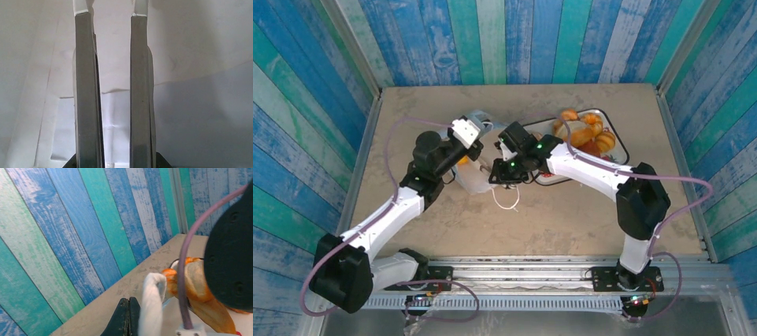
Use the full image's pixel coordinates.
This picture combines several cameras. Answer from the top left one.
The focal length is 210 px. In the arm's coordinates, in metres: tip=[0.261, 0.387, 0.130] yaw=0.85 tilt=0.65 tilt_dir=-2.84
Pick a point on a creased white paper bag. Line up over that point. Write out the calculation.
Creased white paper bag: at (220, 35)
Spot straight below the gripper: (117, 163)
Gap right in the picture ~ 0.023 m
Gap up in the picture ~ 0.066 m
Picture right, in the arm's axes = (cos(yaw), sin(yaw)) = (cos(0.85), sin(0.85)) = (0.660, 0.751)
Picture up, in the arm's axes = (-sin(yaw), cos(yaw)) = (-0.751, 0.660)
Move = gap right * picture right + gap up * picture up = 0.023 * (0.660, 0.751) + 0.066 * (-0.751, 0.660) = (-0.034, 0.061) m
Target = tip + move = (0.261, 0.387) + (-0.034, 0.061) = (0.227, 0.448) m
Distance to move = sqrt((-0.034)**2 + 0.061**2) = 0.070 m
Lined up already (within 0.02 m)? 0.070 >= 0.02, so no
